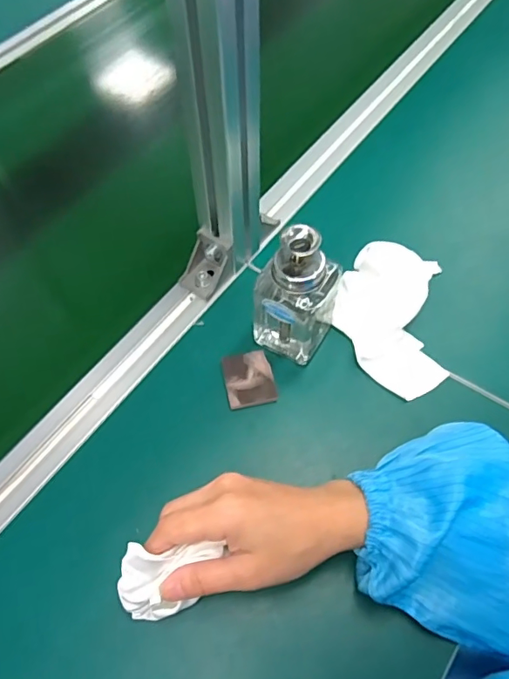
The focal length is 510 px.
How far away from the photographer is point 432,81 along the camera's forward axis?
65.2 centimetres

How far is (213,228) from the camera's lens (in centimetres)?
44.6

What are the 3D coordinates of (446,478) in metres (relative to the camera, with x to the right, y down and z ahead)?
(0.119, 0.087, 0.309)

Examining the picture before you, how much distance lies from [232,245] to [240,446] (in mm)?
174

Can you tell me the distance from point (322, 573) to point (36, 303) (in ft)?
2.327

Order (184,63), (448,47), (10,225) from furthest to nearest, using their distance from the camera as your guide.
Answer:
(10,225)
(448,47)
(184,63)

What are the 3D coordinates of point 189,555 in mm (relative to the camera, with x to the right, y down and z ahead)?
(-41, 138, 312)

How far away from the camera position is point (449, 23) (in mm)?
688

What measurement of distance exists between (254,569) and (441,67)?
25.33 inches

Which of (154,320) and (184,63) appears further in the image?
(154,320)

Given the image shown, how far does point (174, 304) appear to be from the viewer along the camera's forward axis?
466 mm

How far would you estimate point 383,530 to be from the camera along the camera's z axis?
29.9 centimetres

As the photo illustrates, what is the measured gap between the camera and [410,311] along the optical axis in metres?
0.435

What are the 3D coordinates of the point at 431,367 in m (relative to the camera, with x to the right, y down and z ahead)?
(0.148, 0.025, 0.424)

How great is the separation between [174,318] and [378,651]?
304 millimetres

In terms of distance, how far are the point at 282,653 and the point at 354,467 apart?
139 millimetres

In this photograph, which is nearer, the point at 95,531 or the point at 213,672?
the point at 213,672

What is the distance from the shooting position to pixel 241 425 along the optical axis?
1.312 feet

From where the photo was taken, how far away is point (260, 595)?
0.332 metres

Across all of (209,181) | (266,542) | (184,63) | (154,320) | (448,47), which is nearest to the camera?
(266,542)

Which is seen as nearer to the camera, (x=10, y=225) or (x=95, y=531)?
(x=95, y=531)

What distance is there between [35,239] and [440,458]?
70.6cm

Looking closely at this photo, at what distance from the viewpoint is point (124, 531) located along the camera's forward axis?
1.165 feet
